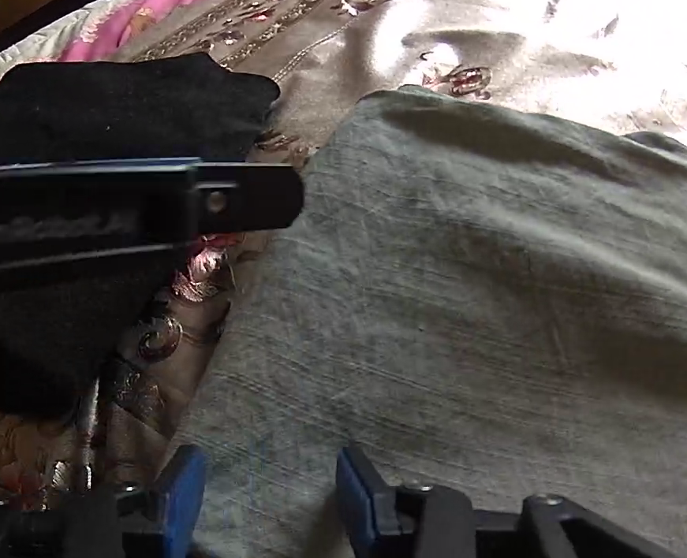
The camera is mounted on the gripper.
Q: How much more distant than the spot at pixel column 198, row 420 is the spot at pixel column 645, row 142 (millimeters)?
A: 82 mm.
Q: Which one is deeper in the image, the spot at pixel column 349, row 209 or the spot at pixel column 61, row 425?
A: The spot at pixel column 61, row 425.
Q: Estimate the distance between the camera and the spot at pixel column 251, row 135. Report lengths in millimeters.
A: 331 mm.
